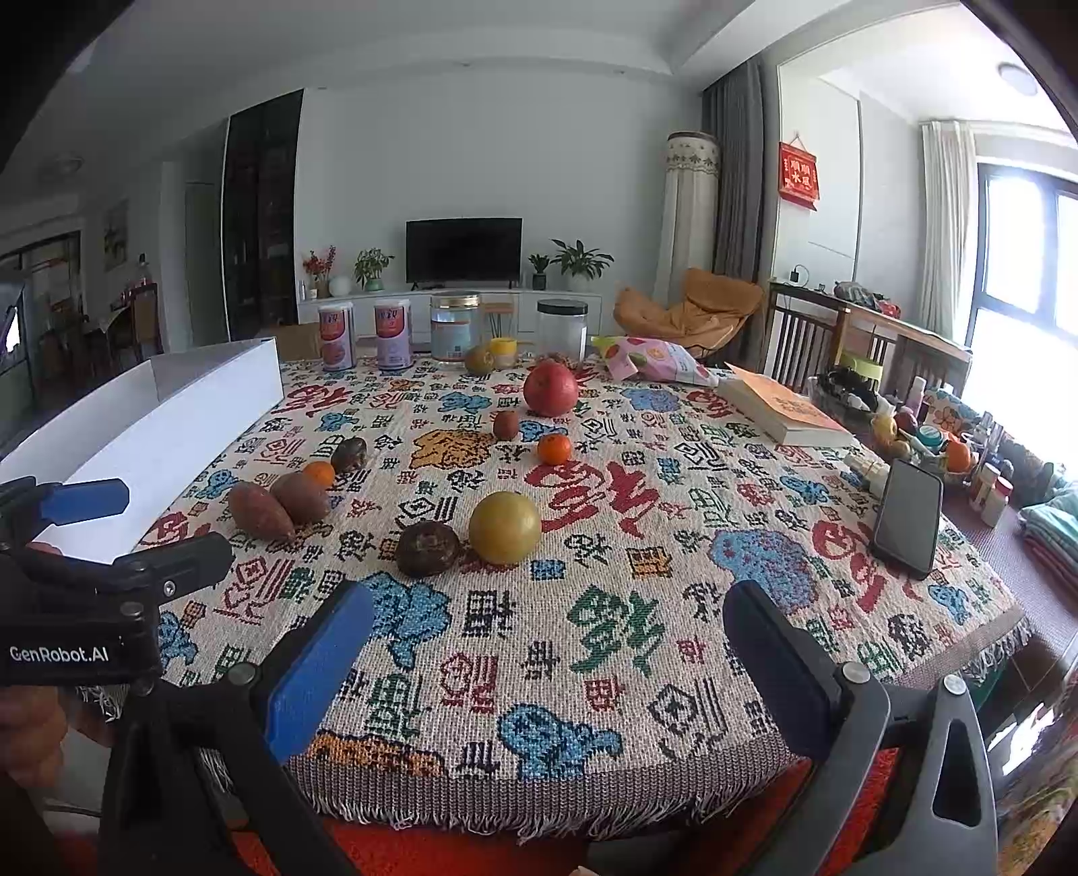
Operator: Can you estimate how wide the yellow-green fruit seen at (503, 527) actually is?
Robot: That'd be about 0.049 m.
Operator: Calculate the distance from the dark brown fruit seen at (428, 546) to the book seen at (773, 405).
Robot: 0.482 m or so.
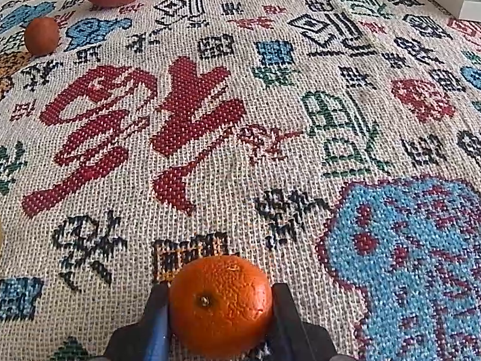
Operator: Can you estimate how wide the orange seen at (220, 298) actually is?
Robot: That'd be about 0.030 m.
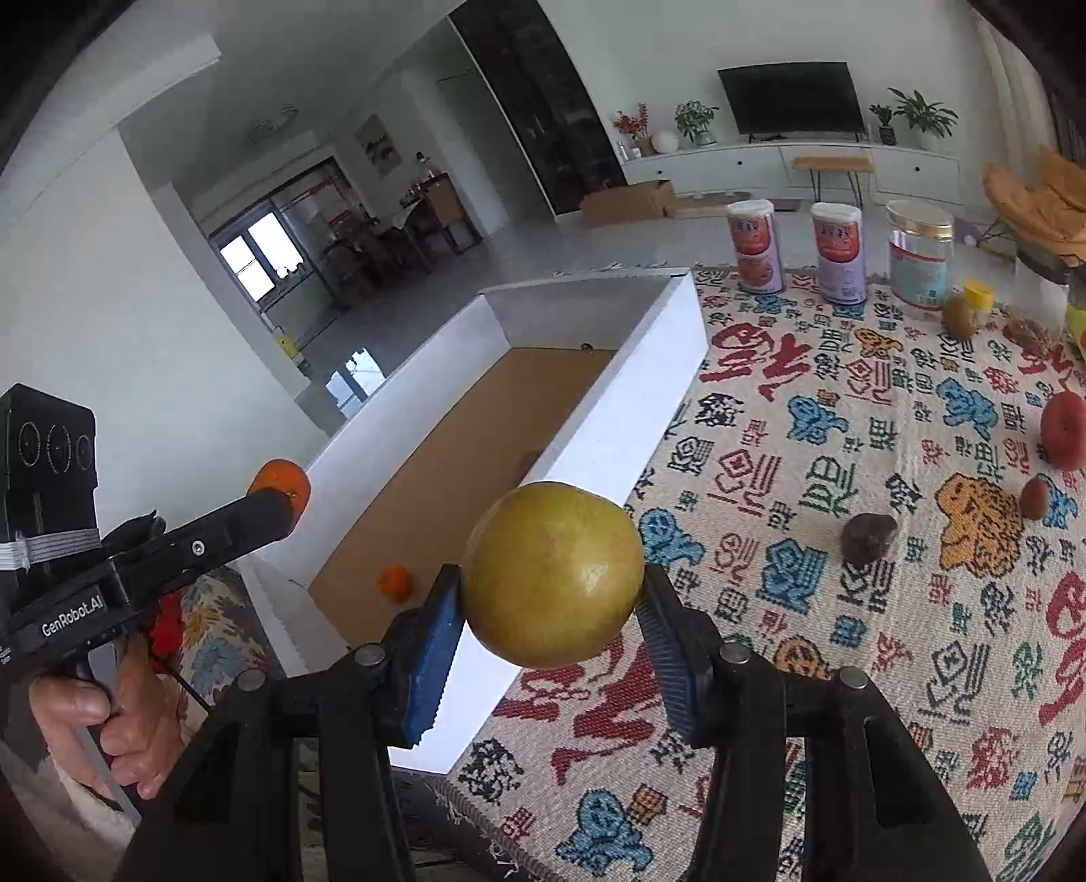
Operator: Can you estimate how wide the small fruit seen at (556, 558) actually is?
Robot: That'd be about 0.049 m.
